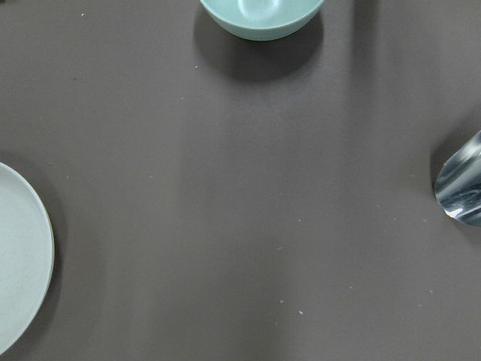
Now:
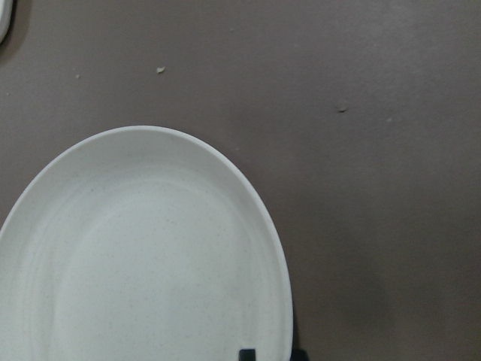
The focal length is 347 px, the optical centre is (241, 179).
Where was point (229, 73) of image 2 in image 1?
out of view
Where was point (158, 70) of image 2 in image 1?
out of view
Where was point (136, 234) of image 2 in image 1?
out of view
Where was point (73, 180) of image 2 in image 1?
out of view
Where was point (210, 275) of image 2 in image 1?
out of view
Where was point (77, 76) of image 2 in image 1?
out of view
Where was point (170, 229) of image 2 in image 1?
out of view
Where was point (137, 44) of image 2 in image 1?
out of view
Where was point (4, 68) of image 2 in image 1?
out of view
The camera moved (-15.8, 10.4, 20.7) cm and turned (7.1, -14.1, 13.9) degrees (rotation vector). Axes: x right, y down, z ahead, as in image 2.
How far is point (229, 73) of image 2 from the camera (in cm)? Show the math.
Same point in image 1: out of view, so can't triangulate
Depth: about 21.9 cm
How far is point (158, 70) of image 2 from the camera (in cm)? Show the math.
Same point in image 1: out of view, so can't triangulate
Depth: about 24.0 cm
